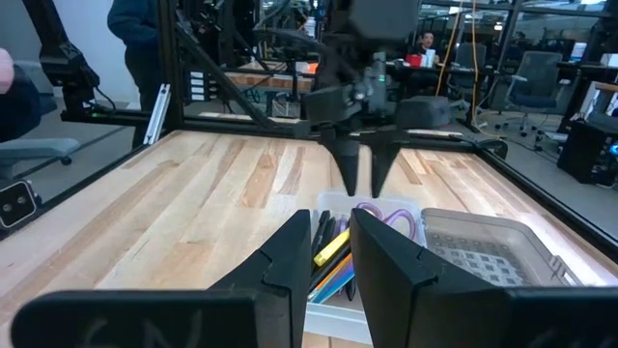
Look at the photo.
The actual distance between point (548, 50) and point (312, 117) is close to 13.5 feet.
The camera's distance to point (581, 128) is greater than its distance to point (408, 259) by 7.9 feet.
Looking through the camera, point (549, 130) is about 10.9 feet away.
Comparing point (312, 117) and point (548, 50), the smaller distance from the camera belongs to point (312, 117).
